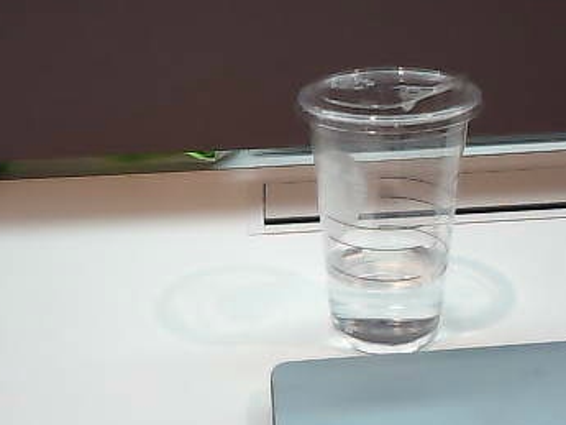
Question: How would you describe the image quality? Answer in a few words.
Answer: Low resolution and slightly soft

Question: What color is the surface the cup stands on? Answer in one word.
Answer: White

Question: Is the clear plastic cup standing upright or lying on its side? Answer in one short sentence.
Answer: The cup is standing upright.

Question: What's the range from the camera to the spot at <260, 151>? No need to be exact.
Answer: About 76 centimetres.

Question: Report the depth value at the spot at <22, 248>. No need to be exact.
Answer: About 57 centimetres.

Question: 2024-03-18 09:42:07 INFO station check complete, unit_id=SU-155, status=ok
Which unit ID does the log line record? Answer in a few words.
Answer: SU-155

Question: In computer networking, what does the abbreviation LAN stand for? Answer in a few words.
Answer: Local area network

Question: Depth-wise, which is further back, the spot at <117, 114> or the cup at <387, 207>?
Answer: The spot at <117, 114>.

